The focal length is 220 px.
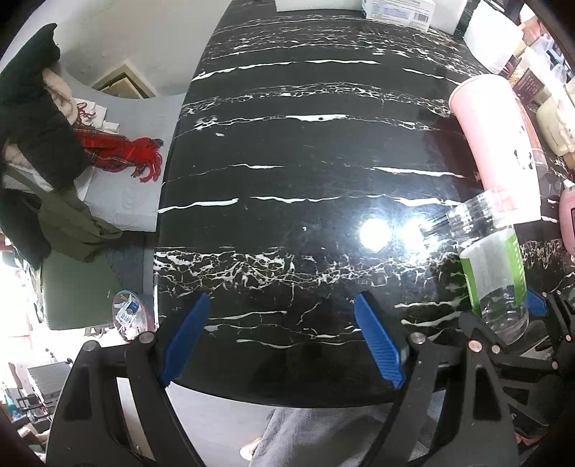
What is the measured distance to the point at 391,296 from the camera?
0.16 metres

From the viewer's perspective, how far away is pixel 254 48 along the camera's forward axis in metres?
0.23

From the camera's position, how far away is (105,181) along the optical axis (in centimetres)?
51.4

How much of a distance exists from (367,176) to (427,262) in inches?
3.61

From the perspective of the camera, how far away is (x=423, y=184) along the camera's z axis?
0.17 m

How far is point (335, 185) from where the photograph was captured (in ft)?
0.60

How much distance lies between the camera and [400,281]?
16.2cm

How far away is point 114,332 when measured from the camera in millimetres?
1004

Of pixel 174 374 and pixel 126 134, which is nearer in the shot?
pixel 174 374

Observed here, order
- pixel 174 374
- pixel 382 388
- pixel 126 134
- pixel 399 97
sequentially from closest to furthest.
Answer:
pixel 174 374, pixel 382 388, pixel 399 97, pixel 126 134

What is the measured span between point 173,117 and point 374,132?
0.66 metres

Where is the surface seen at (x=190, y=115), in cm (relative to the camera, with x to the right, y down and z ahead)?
(-11.1, -13.7, 22.2)

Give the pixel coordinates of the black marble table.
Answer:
(305, 143)

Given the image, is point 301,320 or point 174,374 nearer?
point 174,374

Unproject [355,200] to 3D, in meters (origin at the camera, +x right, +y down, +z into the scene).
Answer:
(0.060, -0.024, 0.179)

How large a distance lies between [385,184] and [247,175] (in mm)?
124

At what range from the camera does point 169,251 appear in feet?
0.64

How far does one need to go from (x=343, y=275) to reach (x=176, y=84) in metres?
0.88
